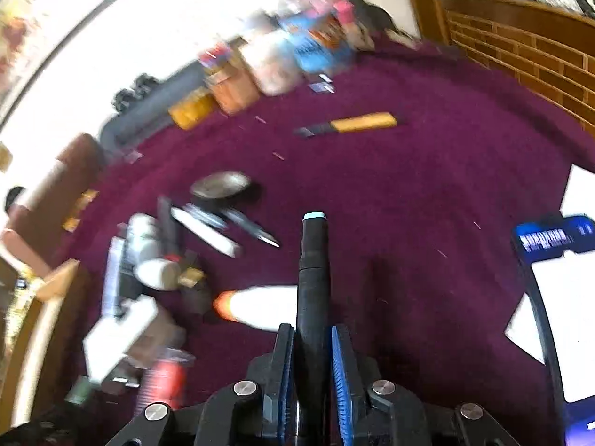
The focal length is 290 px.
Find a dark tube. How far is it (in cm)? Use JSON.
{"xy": [313, 348], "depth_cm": 11.5}
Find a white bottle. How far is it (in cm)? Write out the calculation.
Location: (263, 309)
Edge pixels: (255, 287), (256, 328)
Apparent span = √((256 - 255)² + (328 - 287)²) = 41 px
Physical span ≈ 2.6 cm
Depth = focal length × physical span / apparent span = 290 × 2.6 / 41 = 18.4 cm
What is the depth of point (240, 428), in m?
0.065
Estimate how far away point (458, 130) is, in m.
0.233
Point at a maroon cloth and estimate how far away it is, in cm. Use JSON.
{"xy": [425, 200], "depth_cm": 20.1}
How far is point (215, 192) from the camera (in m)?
0.265
